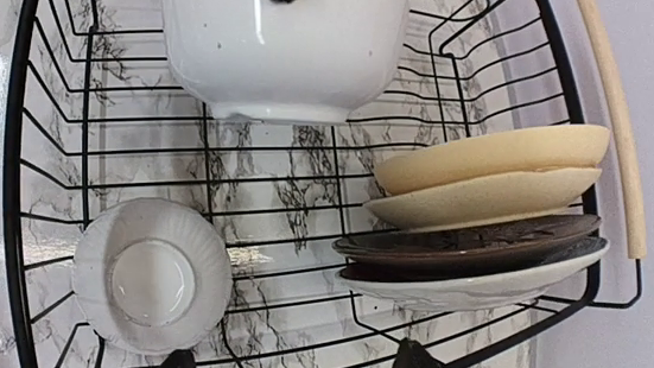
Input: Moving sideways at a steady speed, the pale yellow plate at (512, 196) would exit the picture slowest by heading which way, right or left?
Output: left
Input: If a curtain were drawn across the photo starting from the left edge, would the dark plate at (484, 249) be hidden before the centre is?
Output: no
